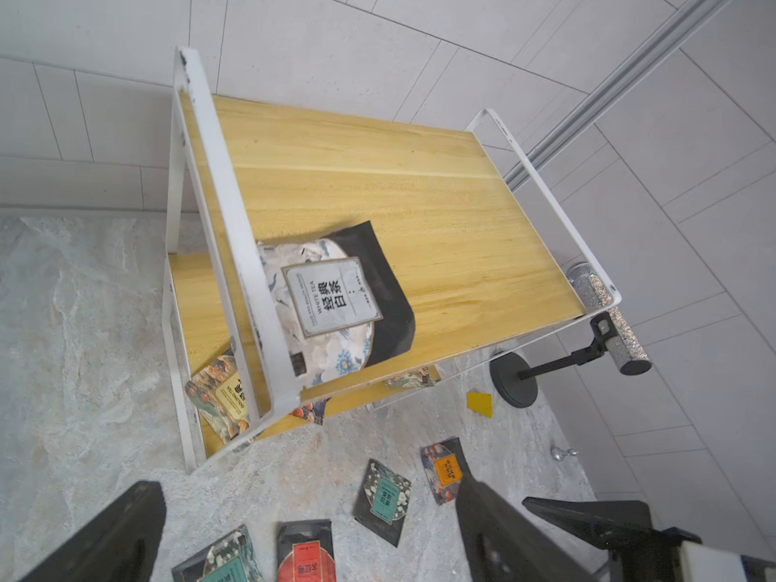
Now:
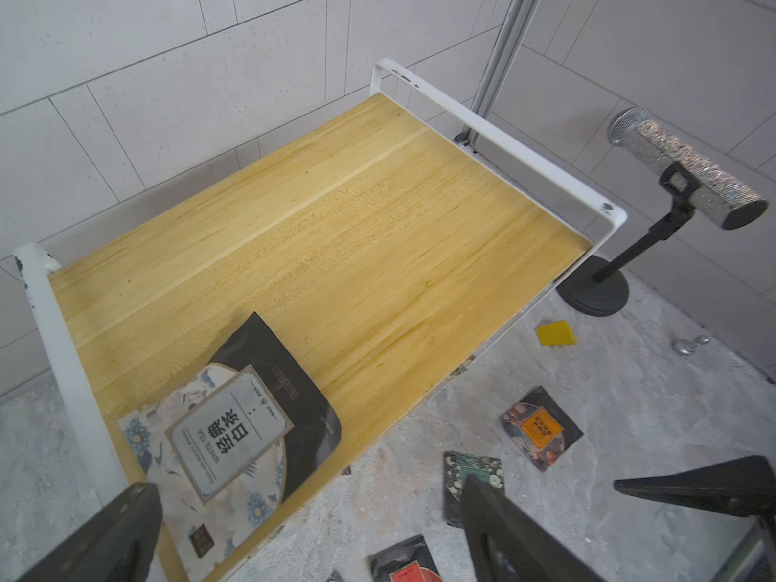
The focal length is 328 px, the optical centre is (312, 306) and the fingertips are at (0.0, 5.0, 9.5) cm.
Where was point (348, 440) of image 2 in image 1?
[417, 348]
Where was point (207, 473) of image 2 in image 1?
[311, 317]
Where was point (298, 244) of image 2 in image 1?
[398, 197]
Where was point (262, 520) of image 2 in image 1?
[347, 372]
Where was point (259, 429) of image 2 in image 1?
[355, 307]
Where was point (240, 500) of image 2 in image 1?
[334, 350]
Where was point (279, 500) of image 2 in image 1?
[363, 365]
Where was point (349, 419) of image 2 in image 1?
[417, 338]
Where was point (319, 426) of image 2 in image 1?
[403, 326]
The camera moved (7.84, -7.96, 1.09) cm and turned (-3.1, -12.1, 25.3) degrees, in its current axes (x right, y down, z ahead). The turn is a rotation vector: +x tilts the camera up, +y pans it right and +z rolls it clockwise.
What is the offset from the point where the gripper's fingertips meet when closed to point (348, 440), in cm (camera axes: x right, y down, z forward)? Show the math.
Same point in image 1: (417, 348)
Lens distortion: small
Without the rotation = (417, 348) rotated by (3.1, 12.1, -25.3) degrees = (503, 264)
Parallax in y = 264 - 440 = -176 px
Pixels from centre = 264 - 306 = -42 px
Depth = (focal length × move down - pixels from centre × move ahead) / parallax = (328 × (-7.96) - (-42) × 1.09) / (-176) = (-2610.88 - (-45.78)) / (-176) = -2565.1 / (-176) = 14.6 cm
Right of the camera ≈ 1.6 cm
Down from the camera ≈ 5.5 cm
Offset = (right, down, depth) - fingertips = (1.6, 5.5, 14.6) - (0.0, 5.0, 9.5) = (1.6, 0.5, 5.1) cm
Between the fingers? no
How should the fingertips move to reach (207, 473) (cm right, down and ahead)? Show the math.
Same point in image 1: (311, 317)
Lens distortion: small
Without the rotation = (311, 317) rotated by (3.1, 12.1, -25.3) degrees = (380, 284)
Parallax in y = 284 - 473 = -189 px
Pixels from centre = 284 - 306 = -22 px
Depth = (focal length × move down - pixels from centre × move ahead) / parallax = (328 × (-7.96) - (-22) × 1.09) / (-189) = (-2610.88 - (-23.98)) / (-189) = -2586.9 / (-189) = 13.7 cm
Right of the camera ≈ -4.4 cm
Down from the camera ≈ 6.5 cm
Offset = (right, down, depth) - fingertips = (-4.4, 6.5, 13.7) - (0.0, 5.0, 9.5) = (-4.4, 1.5, 4.2) cm
Between the fingers? no
